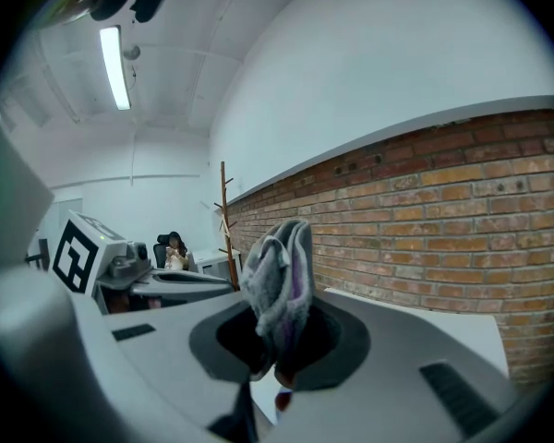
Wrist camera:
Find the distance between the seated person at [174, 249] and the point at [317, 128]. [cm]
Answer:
Roughly 232.3 centimetres in a straight line.
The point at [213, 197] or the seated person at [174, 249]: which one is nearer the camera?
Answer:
The seated person at [174, 249] is closer.
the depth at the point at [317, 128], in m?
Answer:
Somewhere near 0.531 metres.
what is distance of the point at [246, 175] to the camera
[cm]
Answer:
Maybe 114.6 centimetres.
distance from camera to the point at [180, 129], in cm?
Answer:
About 217.9 centimetres from the camera.
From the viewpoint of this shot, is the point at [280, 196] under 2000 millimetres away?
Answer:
yes
